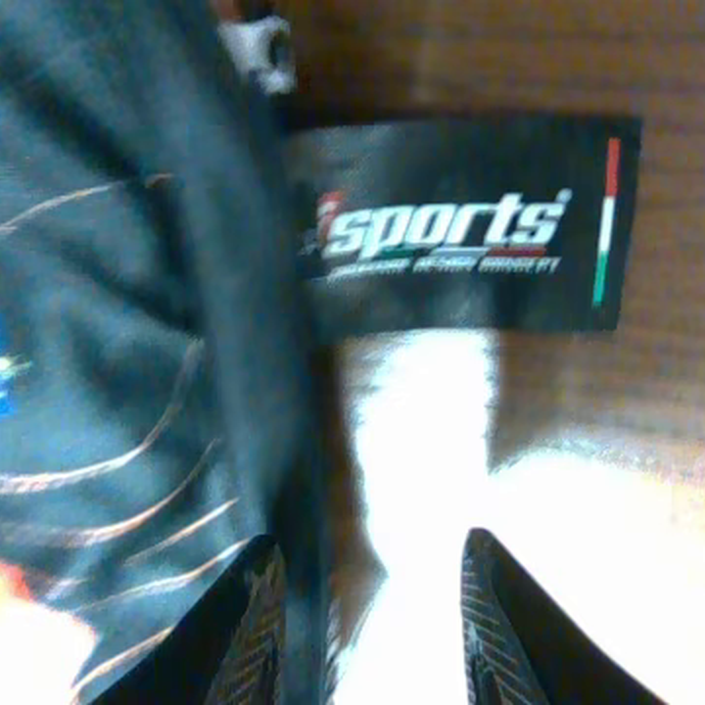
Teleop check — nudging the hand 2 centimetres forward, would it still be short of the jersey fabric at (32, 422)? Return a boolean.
False
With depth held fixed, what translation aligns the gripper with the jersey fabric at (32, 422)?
5.0 centimetres left, 2.2 centimetres up.
